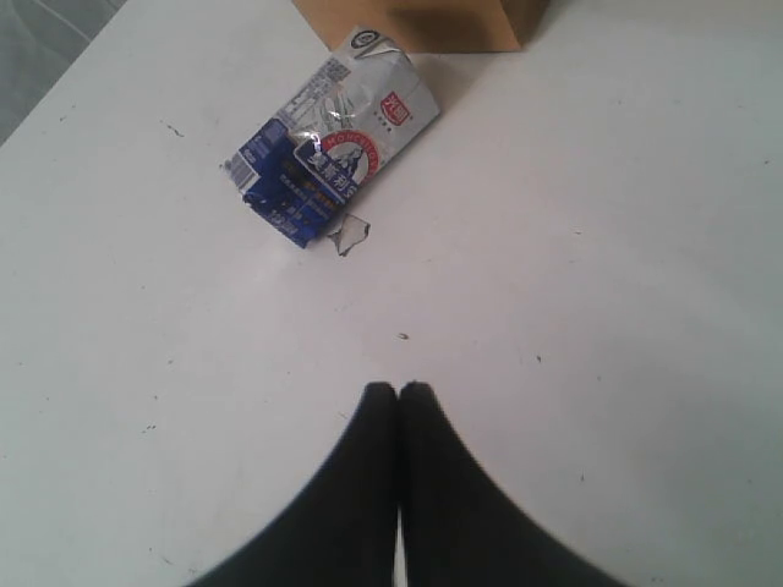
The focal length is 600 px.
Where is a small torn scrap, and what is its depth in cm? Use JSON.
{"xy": [355, 231], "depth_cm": 28.7}
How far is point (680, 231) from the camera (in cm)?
20.4
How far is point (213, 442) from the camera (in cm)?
26.8
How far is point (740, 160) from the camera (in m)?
0.206
